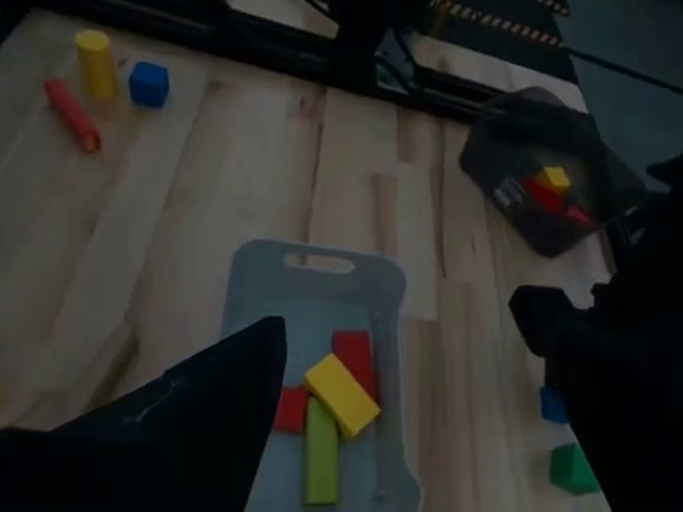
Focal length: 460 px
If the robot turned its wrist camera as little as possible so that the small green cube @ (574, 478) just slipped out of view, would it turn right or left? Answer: left
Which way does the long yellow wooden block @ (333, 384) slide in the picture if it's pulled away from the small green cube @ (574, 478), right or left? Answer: left
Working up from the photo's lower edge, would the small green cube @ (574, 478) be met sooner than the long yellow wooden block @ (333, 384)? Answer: yes
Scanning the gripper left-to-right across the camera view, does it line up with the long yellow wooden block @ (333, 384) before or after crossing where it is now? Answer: before
